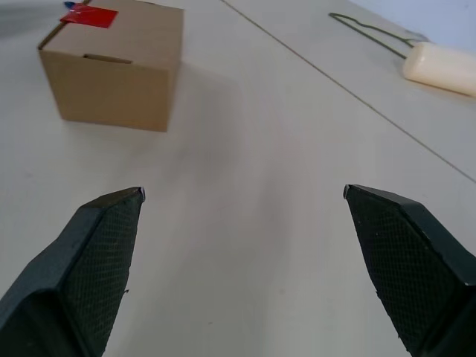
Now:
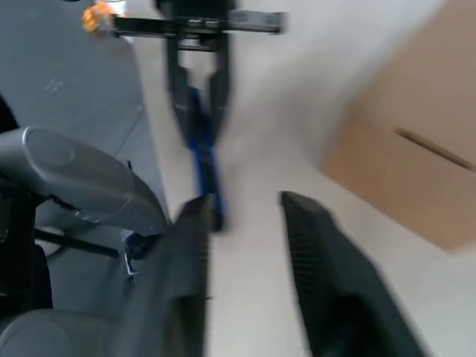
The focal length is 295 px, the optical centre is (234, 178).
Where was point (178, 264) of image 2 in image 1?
on the gripper
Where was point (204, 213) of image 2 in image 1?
on the gripper
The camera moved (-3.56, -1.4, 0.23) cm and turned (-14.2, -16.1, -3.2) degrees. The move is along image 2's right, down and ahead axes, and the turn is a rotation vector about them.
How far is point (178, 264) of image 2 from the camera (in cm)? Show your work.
In image 1: it moves with the camera, so can't triangulate
Estimated depth ≈ 6.2 cm
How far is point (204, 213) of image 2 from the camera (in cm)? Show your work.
In image 1: it moves with the camera, so can't triangulate
Estimated depth ≈ 8.1 cm
